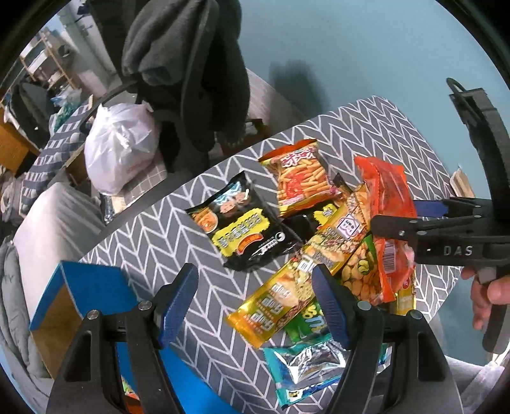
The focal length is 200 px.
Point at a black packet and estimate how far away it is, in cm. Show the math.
Pixel: (238, 222)
Opposite edges: (219, 191), (269, 262)
Apparent size = √((269 − 219)² + (262 − 191)²) = 87 px
Physical size ≈ 10.0 cm
Depth = focal length × physical size ÷ apparent size = 200 × 10.0 ÷ 87 = 23.0 cm
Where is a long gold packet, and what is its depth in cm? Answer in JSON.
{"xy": [287, 291], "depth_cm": 15.9}
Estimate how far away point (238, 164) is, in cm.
26.3
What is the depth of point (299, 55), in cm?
42.7
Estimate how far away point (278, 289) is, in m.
0.160
